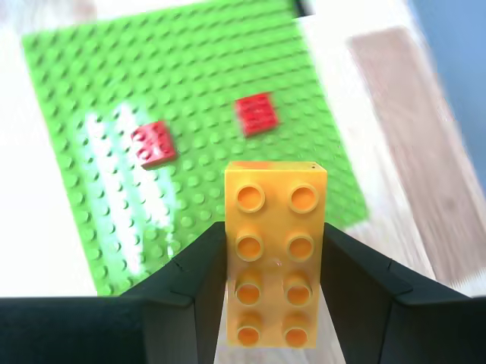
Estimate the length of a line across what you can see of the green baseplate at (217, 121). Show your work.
Physical size ~ 25.3 cm
Edge pixels: (60, 168), (321, 91)
Apparent size = sqrt((321 - 60)**2 + (168 - 91)**2) = 272 px
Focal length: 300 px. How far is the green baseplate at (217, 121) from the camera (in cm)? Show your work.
Distance from the camera = focal length * physical size / apparent size = 300 * 25.3 / 272 = 27.9 cm
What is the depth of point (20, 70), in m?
0.261
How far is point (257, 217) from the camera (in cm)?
9.5
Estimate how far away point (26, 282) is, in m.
0.244
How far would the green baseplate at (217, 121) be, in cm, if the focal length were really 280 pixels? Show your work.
Distance from the camera = focal length * physical size / apparent size = 280 * 25.3 / 272 = 26.0 cm
